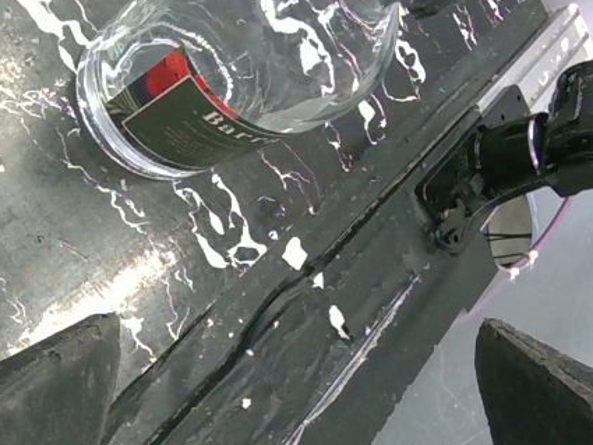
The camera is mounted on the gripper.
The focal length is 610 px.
Prompt: fingers to the bottle at (243, 49) how far
In millimetres, please.
Response: 122

